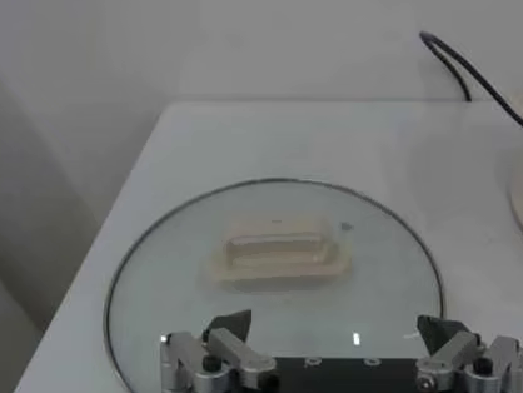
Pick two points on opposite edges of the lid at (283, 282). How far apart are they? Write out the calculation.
Actual size ≈ 27.0 cm
Edge pixels: (104, 332), (423, 244)
Size in pixels = √((423 - 104)² + (332 - 244)²) = 331 px
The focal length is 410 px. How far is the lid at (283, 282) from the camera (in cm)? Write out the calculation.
Depth = focal length · actual size / size in pixels = 410 · 27.0 / 331 = 33.4 cm
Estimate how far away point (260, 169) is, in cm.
46.3
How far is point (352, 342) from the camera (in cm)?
30.3
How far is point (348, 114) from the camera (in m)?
0.57
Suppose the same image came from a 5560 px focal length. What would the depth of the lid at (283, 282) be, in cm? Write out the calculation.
Depth = focal length · actual size / size in pixels = 5560 · 27.0 / 331 = 453.5 cm
